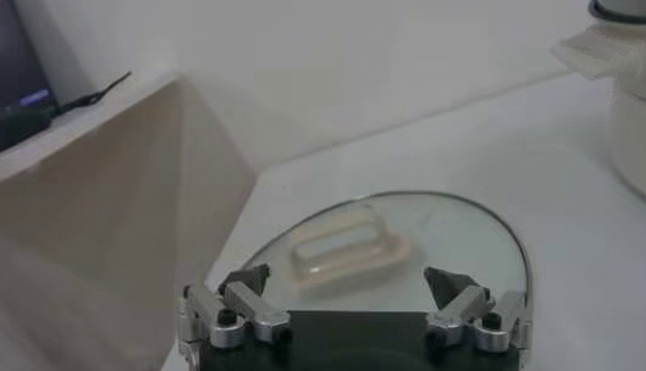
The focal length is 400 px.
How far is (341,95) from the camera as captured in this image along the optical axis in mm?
618

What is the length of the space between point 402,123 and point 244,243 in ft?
1.011

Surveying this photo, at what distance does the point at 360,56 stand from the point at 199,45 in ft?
0.805

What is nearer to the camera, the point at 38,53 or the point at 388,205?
the point at 388,205

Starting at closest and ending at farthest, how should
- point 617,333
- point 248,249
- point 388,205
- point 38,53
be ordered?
point 617,333 → point 388,205 → point 248,249 → point 38,53

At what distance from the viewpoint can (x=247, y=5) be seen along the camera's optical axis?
573 mm

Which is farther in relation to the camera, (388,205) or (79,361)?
(79,361)

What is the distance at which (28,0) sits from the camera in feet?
1.988

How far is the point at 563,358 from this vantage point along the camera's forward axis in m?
0.236

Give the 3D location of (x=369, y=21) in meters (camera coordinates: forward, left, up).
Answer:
(0.563, -0.066, 0.233)

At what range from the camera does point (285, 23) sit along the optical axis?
1.898 ft

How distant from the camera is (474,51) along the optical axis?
0.564 metres

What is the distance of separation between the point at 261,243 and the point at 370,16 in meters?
0.348

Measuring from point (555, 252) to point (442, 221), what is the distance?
10.2 cm

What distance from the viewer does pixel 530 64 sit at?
56.0cm

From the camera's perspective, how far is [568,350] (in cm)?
23.9

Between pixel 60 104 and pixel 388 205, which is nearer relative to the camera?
pixel 388 205

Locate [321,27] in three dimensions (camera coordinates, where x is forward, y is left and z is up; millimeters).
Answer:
(575, 2, 229)

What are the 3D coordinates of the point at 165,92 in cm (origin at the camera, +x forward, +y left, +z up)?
(64.3, 25.2, 14.9)

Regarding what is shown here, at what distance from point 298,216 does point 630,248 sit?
0.327 meters

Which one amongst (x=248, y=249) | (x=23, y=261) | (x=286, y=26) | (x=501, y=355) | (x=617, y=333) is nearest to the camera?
(x=501, y=355)

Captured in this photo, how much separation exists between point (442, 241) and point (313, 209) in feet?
0.603

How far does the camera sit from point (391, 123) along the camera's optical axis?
62.8 centimetres
